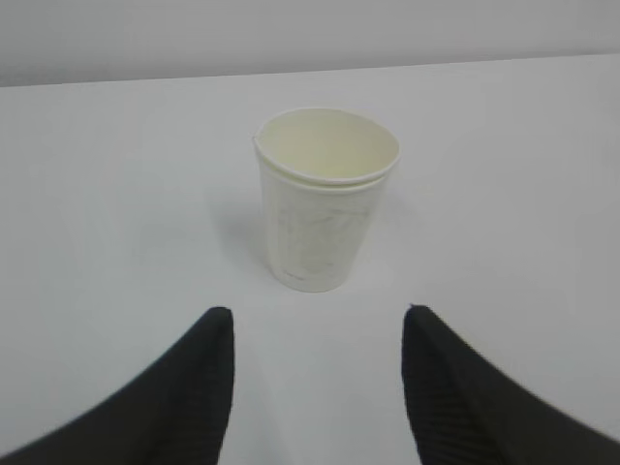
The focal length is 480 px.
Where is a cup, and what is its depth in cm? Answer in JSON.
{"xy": [325, 159], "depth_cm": 26.8}
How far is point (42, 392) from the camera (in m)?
0.22
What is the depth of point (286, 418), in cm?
21.9
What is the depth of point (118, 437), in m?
0.07
